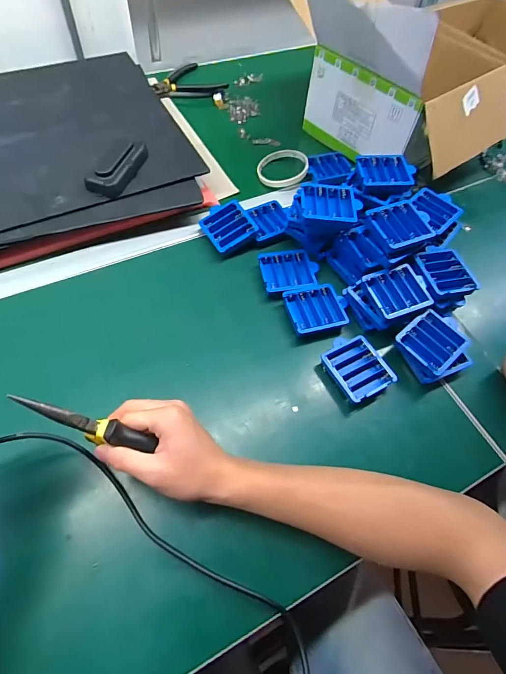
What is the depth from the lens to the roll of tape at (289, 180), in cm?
62.9
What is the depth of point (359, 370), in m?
0.440
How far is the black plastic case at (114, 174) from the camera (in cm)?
53.3
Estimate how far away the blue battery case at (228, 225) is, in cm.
54.4
